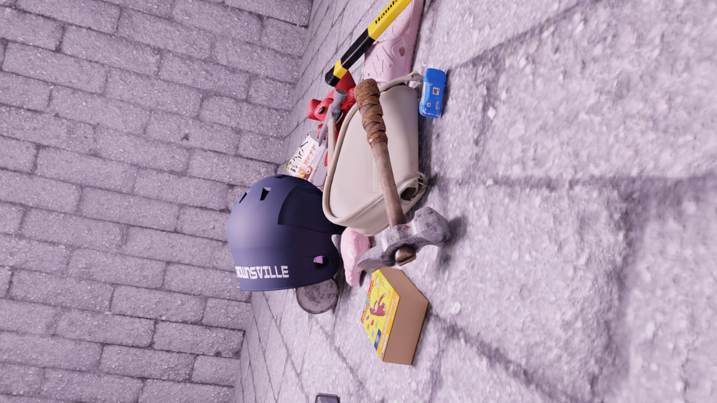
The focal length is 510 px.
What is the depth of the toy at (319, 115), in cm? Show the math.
Opposite edges: (348, 71), (325, 165)
Actual size parallel to the image plane ≈ 22.4 cm
Size in the image = √((348 - 325)² + (165 - 71)²) = 97 px
Depth = focal length × actual size / size in the image = 510 × 22.4 / 97 = 117.8 cm
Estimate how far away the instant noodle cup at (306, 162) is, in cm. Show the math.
Opposite edges: (315, 131), (315, 185)
Actual size parallel to the image plane ≈ 15.3 cm
Size in the image = 185 - 131 = 54 px
Depth = focal length × actual size / size in the image = 510 × 15.3 / 54 = 144.5 cm
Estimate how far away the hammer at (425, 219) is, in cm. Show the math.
Opposite edges: (369, 78), (374, 271)
Actual size parallel to the image plane ≈ 26.7 cm
Size in the image = √((374 - 369)² + (271 - 78)²) = 193 px
Depth = focal length × actual size / size in the image = 510 × 26.7 / 193 = 70.6 cm
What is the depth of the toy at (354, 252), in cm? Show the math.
Opposite edges: (363, 234), (348, 284)
Actual size parallel to the image plane ≈ 9.6 cm
Size in the image = √((363 - 348)² + (284 - 234)²) = 52 px
Depth = focal length × actual size / size in the image = 510 × 9.6 / 52 = 94.2 cm
